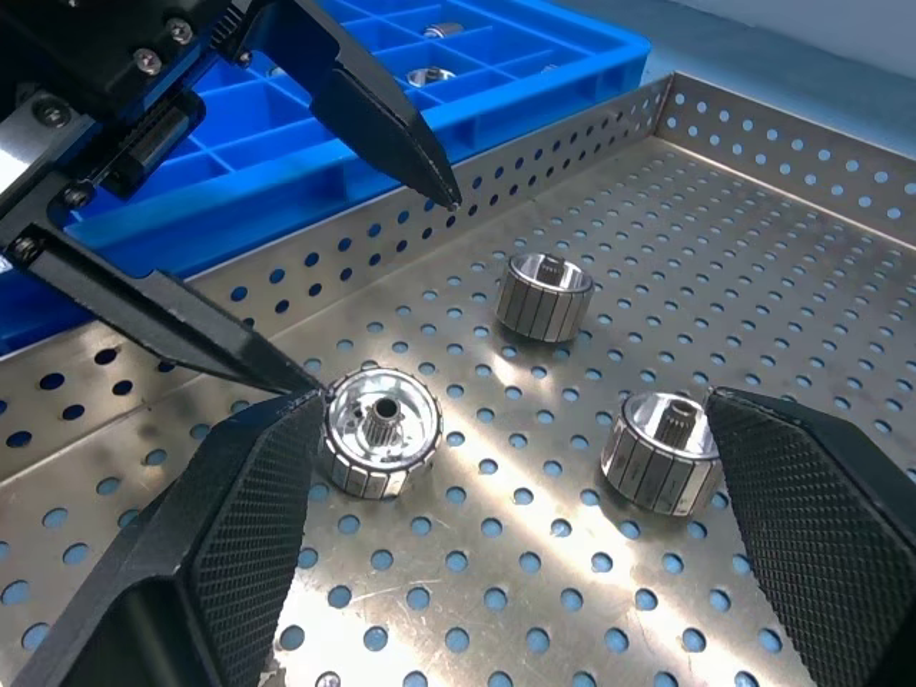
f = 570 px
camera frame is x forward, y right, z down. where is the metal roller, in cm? (22.4, 3.8, -2.0)
